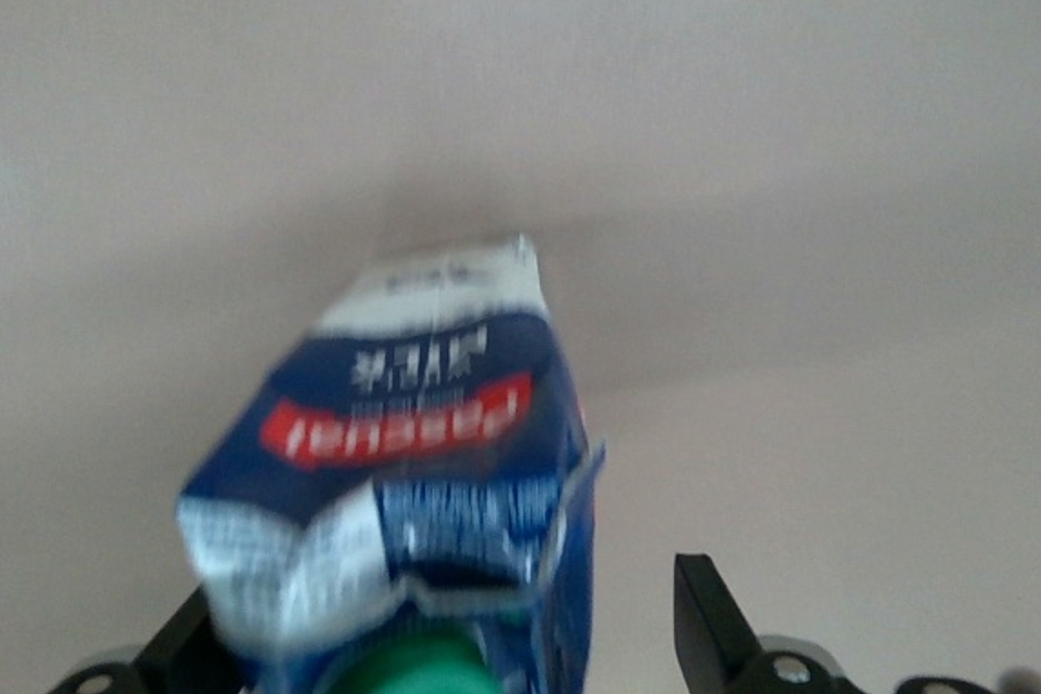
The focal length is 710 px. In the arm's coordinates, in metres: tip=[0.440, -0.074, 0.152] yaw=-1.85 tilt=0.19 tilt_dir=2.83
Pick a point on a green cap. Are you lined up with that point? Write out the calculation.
Green cap: at (404, 687)
Where the gripper would land: (486, 345)
Gap right in the picture ≈ -0.006 m
Gap up in the picture ≈ 0.015 m, ignoring height (the point only appears below the landing spot because of the viewpoint)
Picture right, in the arm's axes = (cos(yaw), sin(yaw)) = (cos(-1.85), sin(-1.85)) = (-0.276, -0.961)
Picture up, in the arm's axes = (-sin(yaw), cos(yaw)) = (0.961, -0.276)
Move = gap right × picture right + gap up × picture up = -0.006 × (-0.276, -0.961) + 0.015 × (0.961, -0.276) = (0.016, 0.002) m
Target = tip + move = (0.440, -0.074) + (0.016, 0.002) = (0.456, -0.072) m
Distance to move = √(0.016² + 0.002²) = 0.016 m
Lined up (within 0.02 m)? 0.016 < 0.02, so yes
